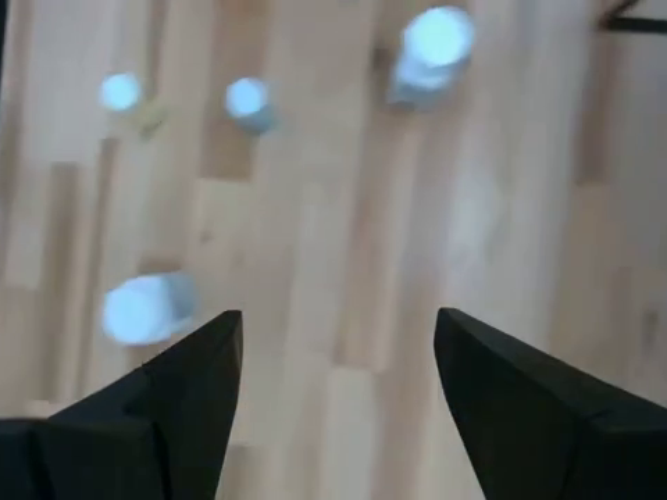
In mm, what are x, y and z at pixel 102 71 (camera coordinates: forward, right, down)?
(377, -202, -156)

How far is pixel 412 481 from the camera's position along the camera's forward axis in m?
0.388

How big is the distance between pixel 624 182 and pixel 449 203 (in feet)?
0.471

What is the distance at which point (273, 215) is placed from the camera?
0.382m

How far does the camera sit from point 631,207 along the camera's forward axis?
1.278ft

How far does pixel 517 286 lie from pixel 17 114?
0.458m

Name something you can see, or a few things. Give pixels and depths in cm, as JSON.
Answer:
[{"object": "table", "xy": [335, 375], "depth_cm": 38.5}]

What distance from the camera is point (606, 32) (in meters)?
0.387

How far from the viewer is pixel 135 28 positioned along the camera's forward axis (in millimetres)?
378

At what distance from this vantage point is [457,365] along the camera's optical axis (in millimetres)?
94

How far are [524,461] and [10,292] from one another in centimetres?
44.0

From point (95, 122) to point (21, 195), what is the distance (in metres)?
0.092

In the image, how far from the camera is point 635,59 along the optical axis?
15.29 inches

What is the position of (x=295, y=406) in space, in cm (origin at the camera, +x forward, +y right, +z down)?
(38.5, -3.4, 13.4)

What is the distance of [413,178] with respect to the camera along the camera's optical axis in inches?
15.15
